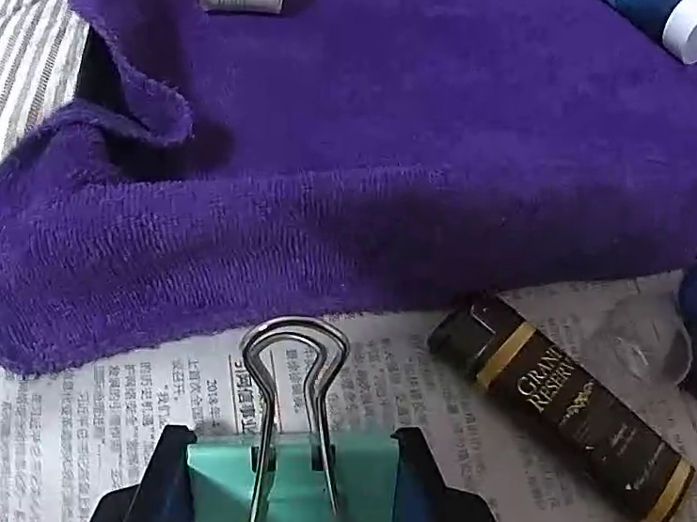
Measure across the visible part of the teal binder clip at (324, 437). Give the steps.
Physical span: about 3.7 cm
Edge pixels: (202, 439), (391, 437)
Apparent span = sqrt((391 - 202)^2 + (439 - 437)^2) = 189 px
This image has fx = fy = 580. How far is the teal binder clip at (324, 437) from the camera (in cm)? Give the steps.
Depth = focal length * physical span / apparent span = 580 * 3.7 / 189 = 11.4 cm
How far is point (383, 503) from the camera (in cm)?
10.8
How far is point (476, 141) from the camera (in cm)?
17.6
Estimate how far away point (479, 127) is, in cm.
18.0
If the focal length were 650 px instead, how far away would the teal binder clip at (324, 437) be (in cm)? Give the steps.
Depth = focal length * physical span / apparent span = 650 * 3.7 / 189 = 12.7 cm
